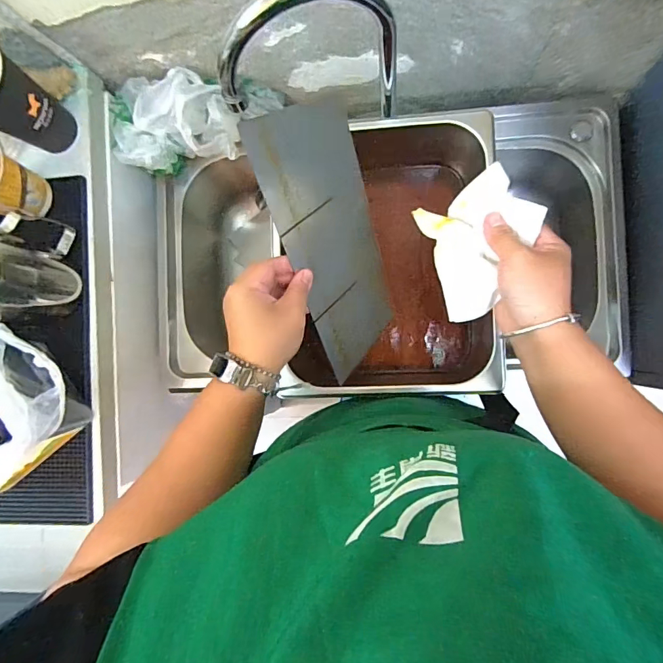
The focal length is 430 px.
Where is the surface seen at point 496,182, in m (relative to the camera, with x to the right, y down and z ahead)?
(0.145, -0.129, 0.374)

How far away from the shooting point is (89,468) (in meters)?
0.56

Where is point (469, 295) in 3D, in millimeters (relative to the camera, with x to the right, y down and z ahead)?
(129, -33, 399)

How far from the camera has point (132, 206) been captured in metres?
0.65

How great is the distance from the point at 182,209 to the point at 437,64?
0.44 metres

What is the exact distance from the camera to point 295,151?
38.4 cm

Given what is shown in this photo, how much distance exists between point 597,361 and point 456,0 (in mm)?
447

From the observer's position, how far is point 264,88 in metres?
0.65

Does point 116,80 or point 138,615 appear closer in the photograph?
point 138,615

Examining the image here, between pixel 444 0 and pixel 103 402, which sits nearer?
pixel 444 0

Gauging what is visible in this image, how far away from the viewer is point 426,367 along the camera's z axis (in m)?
0.59

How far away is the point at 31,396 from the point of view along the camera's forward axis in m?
0.48

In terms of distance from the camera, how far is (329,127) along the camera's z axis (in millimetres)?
408

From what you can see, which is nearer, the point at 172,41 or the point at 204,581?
the point at 204,581

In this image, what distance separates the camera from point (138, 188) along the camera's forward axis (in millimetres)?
660

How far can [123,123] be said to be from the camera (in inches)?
23.81

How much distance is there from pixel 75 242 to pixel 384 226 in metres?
0.40

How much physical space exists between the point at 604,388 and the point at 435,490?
0.20m

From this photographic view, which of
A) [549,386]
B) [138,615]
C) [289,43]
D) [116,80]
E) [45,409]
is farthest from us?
[116,80]

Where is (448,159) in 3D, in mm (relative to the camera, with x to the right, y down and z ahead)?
(153, -222, 559)

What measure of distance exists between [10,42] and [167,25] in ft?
0.64

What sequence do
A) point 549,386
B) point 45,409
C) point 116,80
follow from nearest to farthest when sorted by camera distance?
point 549,386
point 45,409
point 116,80

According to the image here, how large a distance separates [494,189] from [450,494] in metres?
0.29
